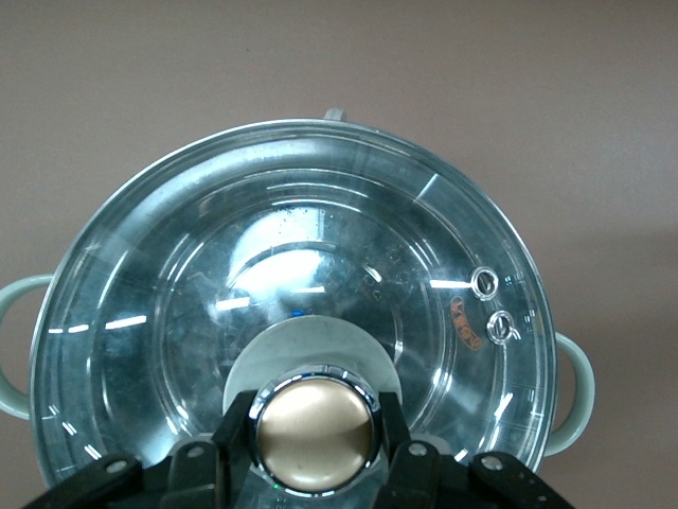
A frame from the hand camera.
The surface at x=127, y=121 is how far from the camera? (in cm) 30.8
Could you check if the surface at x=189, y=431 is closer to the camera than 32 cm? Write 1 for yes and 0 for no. 1
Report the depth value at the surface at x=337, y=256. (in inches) 9.0
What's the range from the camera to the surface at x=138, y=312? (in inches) 8.4
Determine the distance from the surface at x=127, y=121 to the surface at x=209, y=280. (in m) 0.169
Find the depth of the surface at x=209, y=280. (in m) 0.224
